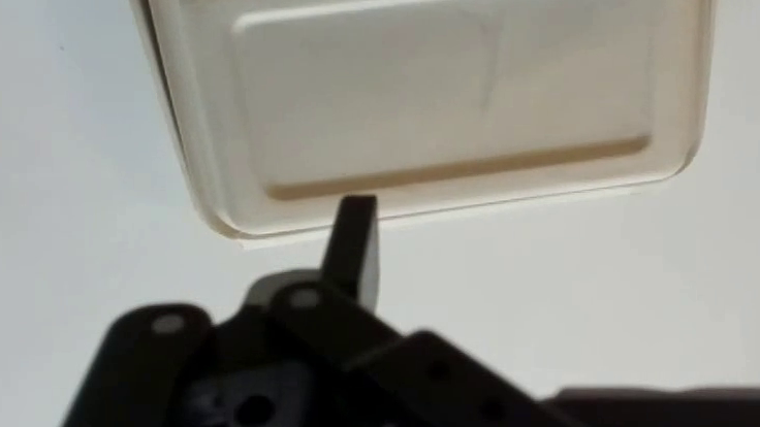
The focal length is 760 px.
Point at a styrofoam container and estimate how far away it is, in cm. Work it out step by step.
Pixel: (434, 33)
Edge pixels: (162, 82), (709, 5)
Size in pixels = sqrt((709 - 162)^2 + (82 - 5)^2) = 552 px
Real size: about 22.4 cm
Depth = focal length * real size / size in pixels = 760 * 22.4 / 552 = 30.8 cm
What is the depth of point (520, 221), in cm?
42.3
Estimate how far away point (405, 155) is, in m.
0.32
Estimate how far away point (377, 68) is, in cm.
30.1
